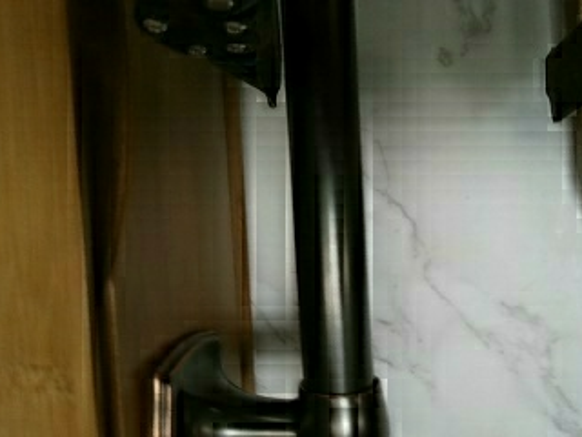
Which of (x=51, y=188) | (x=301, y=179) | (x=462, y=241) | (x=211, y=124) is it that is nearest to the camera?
(x=51, y=188)

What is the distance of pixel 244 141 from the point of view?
0.24m

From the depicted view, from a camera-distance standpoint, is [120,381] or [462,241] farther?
[462,241]

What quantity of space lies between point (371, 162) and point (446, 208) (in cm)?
3.6

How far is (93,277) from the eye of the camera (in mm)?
129

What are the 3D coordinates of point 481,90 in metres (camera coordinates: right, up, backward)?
(0.076, 0.052, -0.224)

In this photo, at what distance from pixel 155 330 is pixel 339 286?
0.175 ft

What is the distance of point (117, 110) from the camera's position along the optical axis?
141 mm

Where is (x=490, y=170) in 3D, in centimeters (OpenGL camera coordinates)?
(8.0, 1.9, -22.5)

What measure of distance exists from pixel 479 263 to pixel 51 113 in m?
0.17

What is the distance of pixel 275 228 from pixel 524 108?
0.11 meters

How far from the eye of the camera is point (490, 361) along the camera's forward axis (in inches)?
9.07

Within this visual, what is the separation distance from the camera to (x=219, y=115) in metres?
0.22

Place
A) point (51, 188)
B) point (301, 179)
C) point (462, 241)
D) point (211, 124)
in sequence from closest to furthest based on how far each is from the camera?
point (51, 188), point (301, 179), point (211, 124), point (462, 241)

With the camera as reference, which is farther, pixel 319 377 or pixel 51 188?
pixel 319 377

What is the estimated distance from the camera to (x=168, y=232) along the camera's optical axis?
0.17 meters

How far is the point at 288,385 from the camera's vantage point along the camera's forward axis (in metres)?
0.25

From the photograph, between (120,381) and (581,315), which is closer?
(120,381)

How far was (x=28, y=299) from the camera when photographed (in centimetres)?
12.9

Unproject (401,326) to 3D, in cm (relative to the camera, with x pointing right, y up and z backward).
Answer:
(4.7, -4.6, -23.7)

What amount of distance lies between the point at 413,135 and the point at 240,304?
0.10 m

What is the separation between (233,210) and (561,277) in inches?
5.28

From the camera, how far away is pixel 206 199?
0.664 feet
